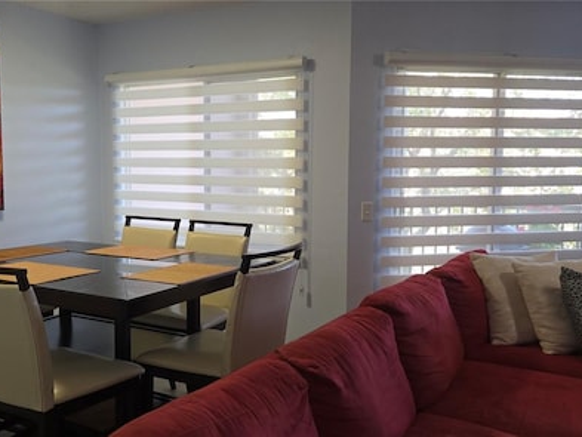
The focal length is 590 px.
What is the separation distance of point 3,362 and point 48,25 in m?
2.81

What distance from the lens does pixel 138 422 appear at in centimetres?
116

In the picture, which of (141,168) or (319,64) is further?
(141,168)

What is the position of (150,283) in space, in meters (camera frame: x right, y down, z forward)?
(-0.60, 0.28, 2.50)

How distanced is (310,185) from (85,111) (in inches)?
75.7

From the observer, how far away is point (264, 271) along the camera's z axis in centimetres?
252

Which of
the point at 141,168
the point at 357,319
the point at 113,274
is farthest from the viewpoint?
the point at 141,168

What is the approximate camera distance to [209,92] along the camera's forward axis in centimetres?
415

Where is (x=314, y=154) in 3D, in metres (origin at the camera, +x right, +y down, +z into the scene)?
(0.15, -0.41, 3.83)

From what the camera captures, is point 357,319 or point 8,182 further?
point 8,182

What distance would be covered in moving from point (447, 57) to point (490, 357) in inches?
73.9

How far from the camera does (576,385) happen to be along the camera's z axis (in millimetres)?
2415

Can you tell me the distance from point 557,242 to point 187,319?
2502mm

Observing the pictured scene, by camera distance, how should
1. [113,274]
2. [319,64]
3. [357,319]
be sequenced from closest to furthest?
1. [357,319]
2. [113,274]
3. [319,64]

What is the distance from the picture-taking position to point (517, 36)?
3.83 meters

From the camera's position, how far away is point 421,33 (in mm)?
3734

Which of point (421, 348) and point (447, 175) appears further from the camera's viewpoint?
point (447, 175)

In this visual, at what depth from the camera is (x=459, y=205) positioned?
12.7 feet

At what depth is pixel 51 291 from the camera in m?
2.35

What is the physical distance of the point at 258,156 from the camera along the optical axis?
13.3 ft

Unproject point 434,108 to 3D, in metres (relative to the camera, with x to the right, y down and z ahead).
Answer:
(0.89, -0.68, 3.79)

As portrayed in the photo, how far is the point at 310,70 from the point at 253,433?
9.57 feet

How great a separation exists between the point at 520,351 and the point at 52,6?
141 inches
